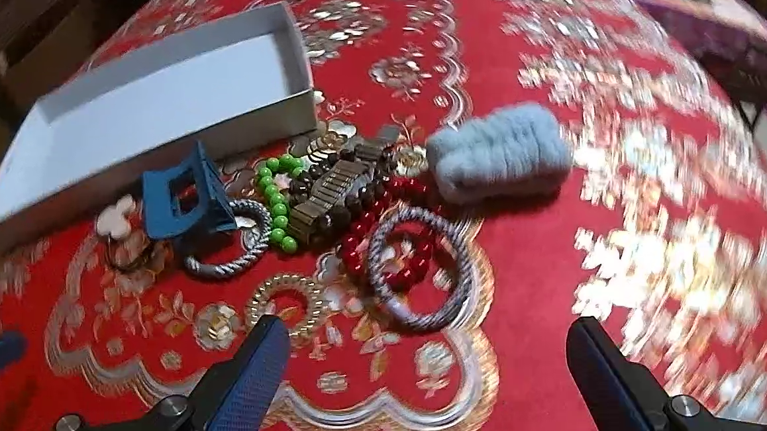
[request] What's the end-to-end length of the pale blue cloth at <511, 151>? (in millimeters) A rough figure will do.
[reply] 81 millimeters
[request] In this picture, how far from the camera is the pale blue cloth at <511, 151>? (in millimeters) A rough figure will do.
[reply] 226 millimeters
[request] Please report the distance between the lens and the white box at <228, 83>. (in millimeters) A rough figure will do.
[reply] 341 millimeters
